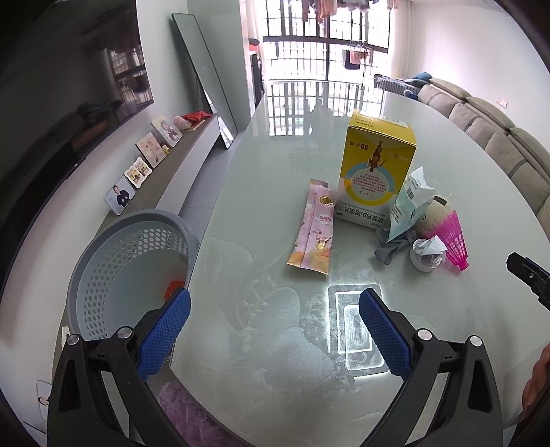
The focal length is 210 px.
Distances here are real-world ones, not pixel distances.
Prompt: Give me the direct distance from point (377, 118) to point (354, 335).
Response: It comes to 200 millimetres.

Prompt: From the camera, how far is point (377, 118)?
Response: Somewhere near 164 millimetres.

Prompt: For this image, determine the depth of point (337, 237).
Response: 228 millimetres from the camera.

